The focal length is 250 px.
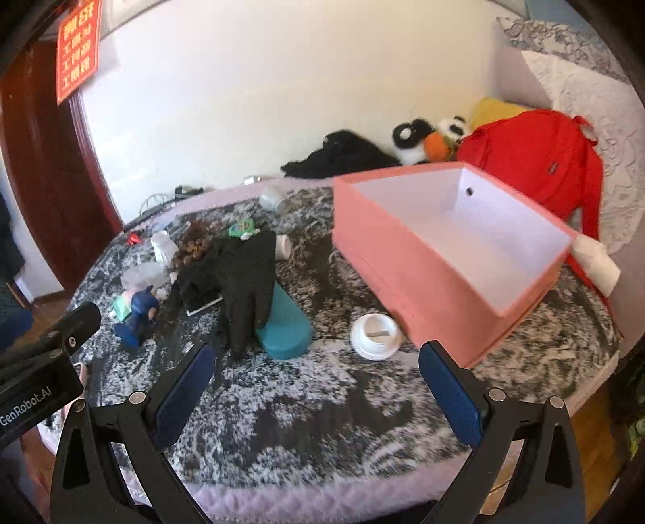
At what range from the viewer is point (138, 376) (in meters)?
0.278

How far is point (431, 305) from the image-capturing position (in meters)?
0.247

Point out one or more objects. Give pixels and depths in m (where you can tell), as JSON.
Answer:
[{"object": "mottled black-and-white cover", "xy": [315, 419], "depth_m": 0.240}, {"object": "open pink box", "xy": [452, 262]}, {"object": "red backpack", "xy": [536, 161]}, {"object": "plush panda", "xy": [427, 139], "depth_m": 0.605}, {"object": "white lid", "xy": [375, 331], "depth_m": 0.302}, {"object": "teal case", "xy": [286, 323], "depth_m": 0.304}]

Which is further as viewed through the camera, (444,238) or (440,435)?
(444,238)

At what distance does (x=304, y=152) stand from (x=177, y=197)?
49.9 cm

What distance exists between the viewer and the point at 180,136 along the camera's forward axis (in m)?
0.703

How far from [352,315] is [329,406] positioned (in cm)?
13.4

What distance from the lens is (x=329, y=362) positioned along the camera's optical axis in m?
0.293

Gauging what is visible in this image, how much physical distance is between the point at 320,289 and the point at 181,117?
0.802m

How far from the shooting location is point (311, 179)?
73.3 cm

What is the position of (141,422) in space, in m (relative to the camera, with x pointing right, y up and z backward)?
(-0.053, -0.045, -0.051)

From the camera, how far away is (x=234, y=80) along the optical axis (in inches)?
23.87

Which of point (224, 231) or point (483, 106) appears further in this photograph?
point (483, 106)

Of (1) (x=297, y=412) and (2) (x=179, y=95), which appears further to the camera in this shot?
(2) (x=179, y=95)

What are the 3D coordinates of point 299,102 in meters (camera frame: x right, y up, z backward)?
(-0.057, 0.569, -0.685)

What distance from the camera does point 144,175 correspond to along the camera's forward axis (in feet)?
2.519

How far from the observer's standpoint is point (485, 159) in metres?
0.455

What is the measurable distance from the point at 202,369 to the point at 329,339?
237 millimetres
